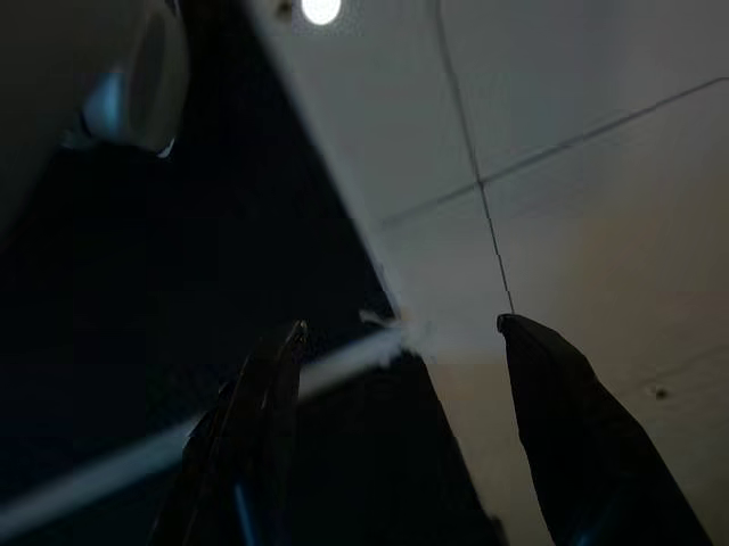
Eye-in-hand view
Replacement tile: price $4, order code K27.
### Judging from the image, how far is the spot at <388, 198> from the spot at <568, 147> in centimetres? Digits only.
30.5

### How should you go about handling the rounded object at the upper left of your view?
I should approach it slowly and grip it gently, since it's dim and I can't tell what it's made of.

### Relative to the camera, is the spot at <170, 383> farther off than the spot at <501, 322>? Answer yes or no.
yes

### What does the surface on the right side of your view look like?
It's a pale, smooth surface divided by thin dark lines, like large tiles or panels.

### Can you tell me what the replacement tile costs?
It costs $4.

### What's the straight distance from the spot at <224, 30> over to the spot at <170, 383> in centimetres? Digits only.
52.5

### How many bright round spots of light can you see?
Just one.

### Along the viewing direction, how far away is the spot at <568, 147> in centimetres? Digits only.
73.1

